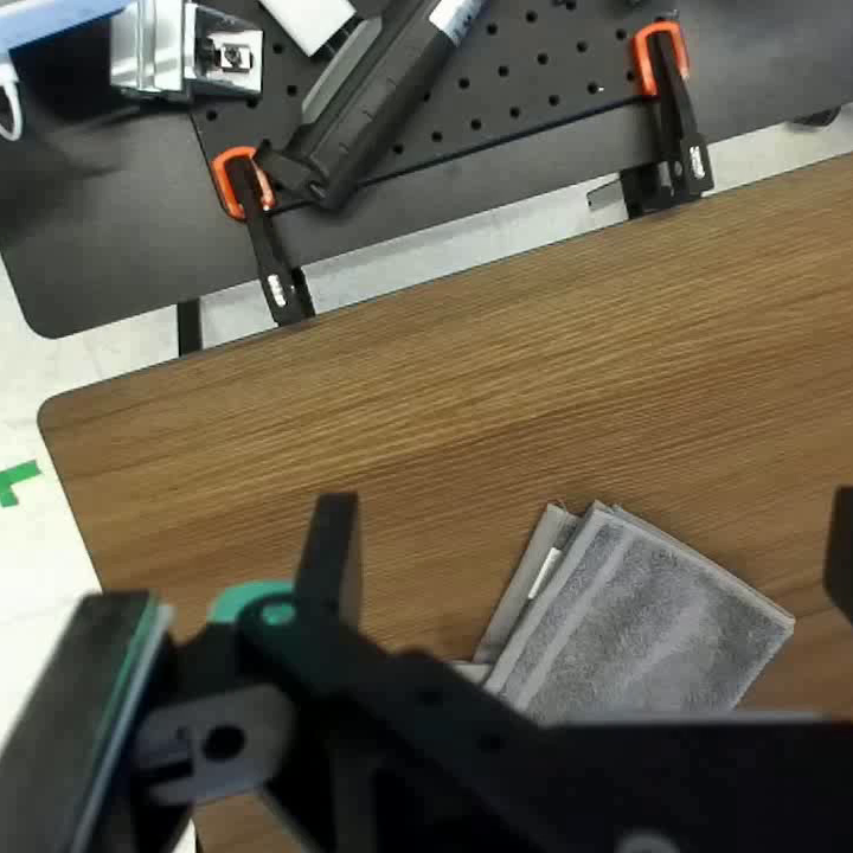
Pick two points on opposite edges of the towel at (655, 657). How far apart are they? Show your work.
Real size ≈ 19.0 cm
Edges: (512, 575), (735, 704)
Apparent size = √((735 - 512)² + (704 - 575)²) = 258 px
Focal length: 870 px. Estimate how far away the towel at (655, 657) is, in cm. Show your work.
Depth = focal length × real size / apparent size = 870 × 19.0 / 258 = 64.1 cm
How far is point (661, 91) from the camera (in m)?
0.556
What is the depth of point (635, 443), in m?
0.604
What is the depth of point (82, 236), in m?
0.554
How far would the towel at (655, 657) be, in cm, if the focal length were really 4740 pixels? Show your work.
Depth = focal length × real size / apparent size = 4740 × 19.0 / 258 = 349.1 cm
